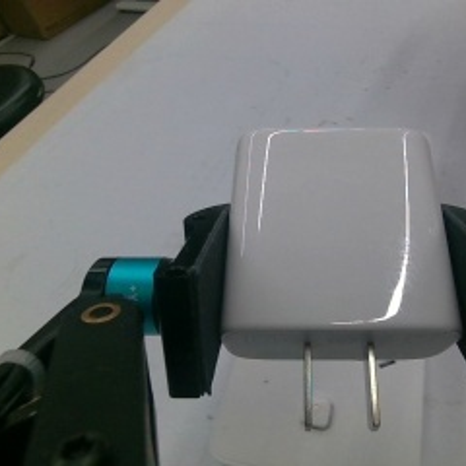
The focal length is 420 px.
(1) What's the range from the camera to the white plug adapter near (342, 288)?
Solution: Roughly 8.7 centimetres.
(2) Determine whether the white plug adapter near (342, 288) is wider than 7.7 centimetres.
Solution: no
